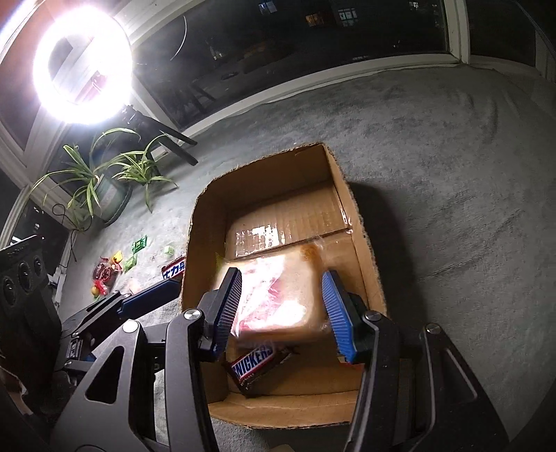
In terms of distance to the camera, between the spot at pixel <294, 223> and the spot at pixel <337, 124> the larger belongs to the spot at pixel <337, 124>.
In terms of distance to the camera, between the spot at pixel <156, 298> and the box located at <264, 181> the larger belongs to the box located at <264, 181>.
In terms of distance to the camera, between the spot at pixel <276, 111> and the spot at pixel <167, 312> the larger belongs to the spot at pixel <276, 111>.
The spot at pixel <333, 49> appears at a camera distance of 38 cm.
